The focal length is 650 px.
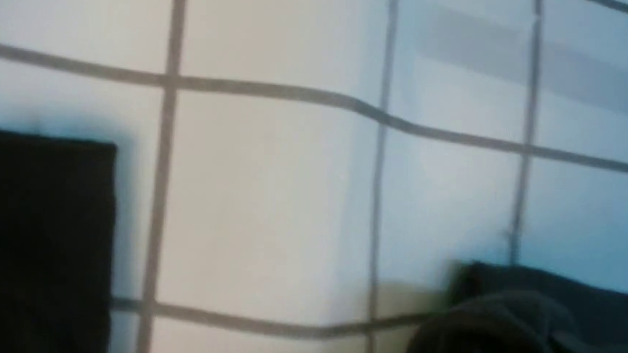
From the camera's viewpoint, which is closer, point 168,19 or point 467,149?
point 168,19

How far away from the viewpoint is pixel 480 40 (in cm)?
15.7

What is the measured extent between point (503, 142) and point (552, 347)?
0.06 meters

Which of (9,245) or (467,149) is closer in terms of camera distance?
(9,245)

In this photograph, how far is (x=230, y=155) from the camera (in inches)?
4.98

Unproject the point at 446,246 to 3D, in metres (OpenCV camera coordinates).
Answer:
(0.030, 0.016, 0.151)

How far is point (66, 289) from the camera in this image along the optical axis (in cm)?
11.2

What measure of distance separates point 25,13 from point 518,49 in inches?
4.35

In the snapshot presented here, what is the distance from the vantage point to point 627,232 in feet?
0.59

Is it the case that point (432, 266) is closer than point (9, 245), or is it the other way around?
point (9, 245)

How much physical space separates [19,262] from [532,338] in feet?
0.28

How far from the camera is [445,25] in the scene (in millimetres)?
152

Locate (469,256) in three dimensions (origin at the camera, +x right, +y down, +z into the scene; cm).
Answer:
(3.6, 1.9, 15.5)

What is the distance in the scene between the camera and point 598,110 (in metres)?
0.17

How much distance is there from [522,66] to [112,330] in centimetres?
11.2

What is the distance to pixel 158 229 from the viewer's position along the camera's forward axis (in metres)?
0.12

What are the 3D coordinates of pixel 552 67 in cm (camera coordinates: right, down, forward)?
(5.8, -2.7, 16.7)

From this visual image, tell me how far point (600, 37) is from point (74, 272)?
5.53 inches

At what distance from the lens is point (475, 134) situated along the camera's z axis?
156 mm

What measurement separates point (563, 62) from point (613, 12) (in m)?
0.02

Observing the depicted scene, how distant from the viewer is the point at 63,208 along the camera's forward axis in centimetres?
11.2
